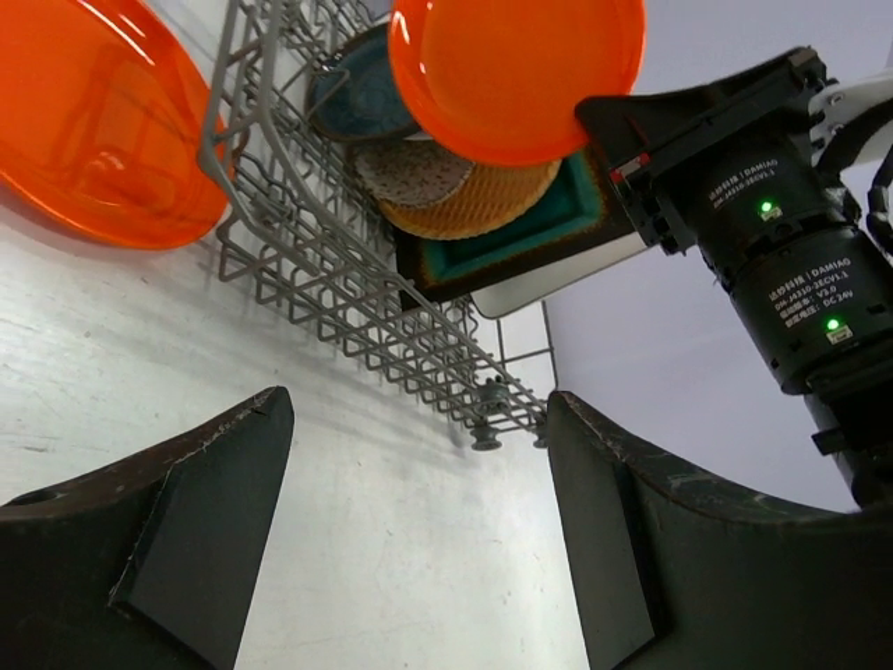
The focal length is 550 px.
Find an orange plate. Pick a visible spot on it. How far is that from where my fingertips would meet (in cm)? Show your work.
Where the fingertips would meet: pixel (416, 402), depth ≈ 14.9 cm
Orange plate: pixel (494, 76), depth ≈ 33.8 cm
Forward = object depth - fingertip depth = 33.8 - 14.9 = 18.9 cm
Right of the fingertips ≈ 4.2 cm
Down from the fingertips ≈ -18.1 cm
Straight-line distance = √(forward² + right² + down²) = √(18.9² + 4.2² + (-18.1)²) = 26.5 cm
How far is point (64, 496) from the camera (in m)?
0.076
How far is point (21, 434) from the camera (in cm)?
20.3
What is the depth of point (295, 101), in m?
0.430
